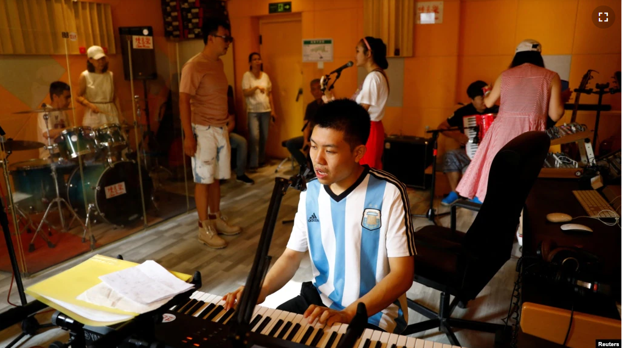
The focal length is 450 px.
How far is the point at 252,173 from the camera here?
5.85 meters

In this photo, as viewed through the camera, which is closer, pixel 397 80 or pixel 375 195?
pixel 375 195

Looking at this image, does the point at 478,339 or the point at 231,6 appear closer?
the point at 478,339

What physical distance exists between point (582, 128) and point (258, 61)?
13.1ft

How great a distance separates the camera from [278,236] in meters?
3.66

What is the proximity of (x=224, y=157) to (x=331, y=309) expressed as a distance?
2454 mm

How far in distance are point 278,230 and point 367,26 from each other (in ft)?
9.23

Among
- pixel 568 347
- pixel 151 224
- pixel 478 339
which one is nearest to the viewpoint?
pixel 568 347

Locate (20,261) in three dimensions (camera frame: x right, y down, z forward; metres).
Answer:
(-1.90, 0.57, 2.97)

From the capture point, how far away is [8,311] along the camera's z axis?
958 millimetres

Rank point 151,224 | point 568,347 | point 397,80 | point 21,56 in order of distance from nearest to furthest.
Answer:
point 568,347 → point 21,56 → point 151,224 → point 397,80

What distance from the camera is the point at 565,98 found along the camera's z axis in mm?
4316

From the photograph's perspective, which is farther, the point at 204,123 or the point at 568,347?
the point at 204,123

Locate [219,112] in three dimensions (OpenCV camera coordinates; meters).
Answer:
(-0.67, -0.46, 3.36)

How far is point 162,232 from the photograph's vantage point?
379 cm

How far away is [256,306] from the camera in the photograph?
1.23m

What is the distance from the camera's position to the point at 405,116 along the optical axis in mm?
5441

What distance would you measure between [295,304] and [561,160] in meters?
3.01

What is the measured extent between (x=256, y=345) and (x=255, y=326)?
13 cm

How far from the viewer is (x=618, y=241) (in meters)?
1.69

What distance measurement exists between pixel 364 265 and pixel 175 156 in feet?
10.5

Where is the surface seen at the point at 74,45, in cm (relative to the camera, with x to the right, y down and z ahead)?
(-166, -90, 320)

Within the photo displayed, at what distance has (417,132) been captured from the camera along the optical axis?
17.8 ft
